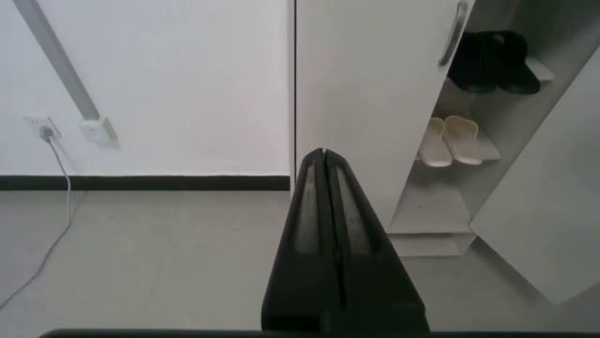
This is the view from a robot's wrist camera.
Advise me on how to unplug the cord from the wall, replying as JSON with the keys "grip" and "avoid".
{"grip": "hold the plug body and pull it straight out", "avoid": "tugging on the cord or touching the metal prongs"}
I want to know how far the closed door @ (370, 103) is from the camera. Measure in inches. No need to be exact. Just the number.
20
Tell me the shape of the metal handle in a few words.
A long, narrow bar
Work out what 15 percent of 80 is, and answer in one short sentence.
15 percent of 80 is 12.
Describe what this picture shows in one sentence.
A dark two-fingered gripper points towards a white cabinet with one door open and shoes on its shelves, beside a white wall with a plugged-in cable.
